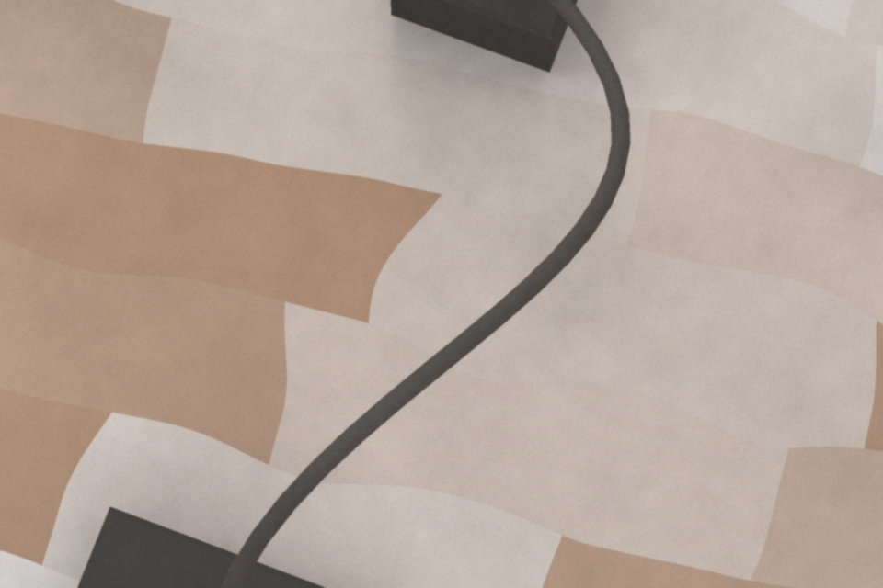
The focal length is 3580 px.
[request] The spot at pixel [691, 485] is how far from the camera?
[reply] I'd say 1182 millimeters.
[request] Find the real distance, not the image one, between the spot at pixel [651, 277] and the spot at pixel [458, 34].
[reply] Close to 105 millimeters.
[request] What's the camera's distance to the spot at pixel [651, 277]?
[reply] The camera is 1197 millimeters from the spot at pixel [651, 277].
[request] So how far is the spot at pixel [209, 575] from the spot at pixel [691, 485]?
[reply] Somewhere around 164 millimeters.
